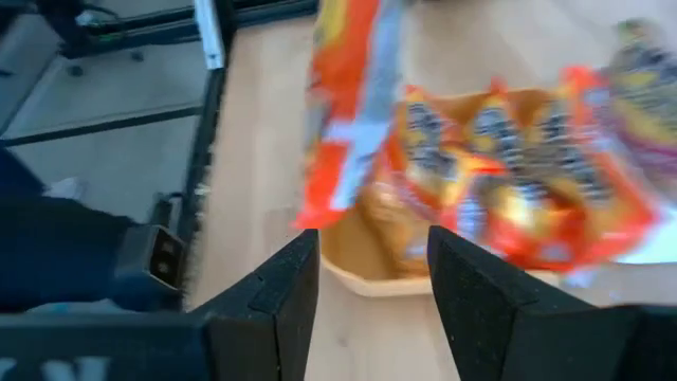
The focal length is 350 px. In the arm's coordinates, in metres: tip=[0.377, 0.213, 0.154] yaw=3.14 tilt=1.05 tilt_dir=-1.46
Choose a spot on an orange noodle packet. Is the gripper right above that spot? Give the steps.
Orange noodle packet: at (353, 65)
Going straight down, the gripper lands at: (401, 368)
Error right in the image ≈ -0.002 m
Error up in the image ≈ 0.085 m
Image right, in the arm's axes = (cos(yaw), sin(yaw)) = (cos(3.14), sin(3.14)) = (-1.000, 0.002)
Image up, in the arm's axes = (-sin(yaw), cos(yaw)) = (-0.002, -1.000)
Move = error right × image right + error up × image up = -0.002 × (-1.000, 0.002) + 0.085 × (-0.002, -1.000) = (0.002, -0.085) m
Goal = tip + move = (0.377, 0.213) + (0.002, -0.085) = (0.379, 0.128) m
Distance to move = √(0.002² + (-0.085)²) = 0.085 m
Lined up (within 0.02 m)? 0.085 ≥ 0.02, so no
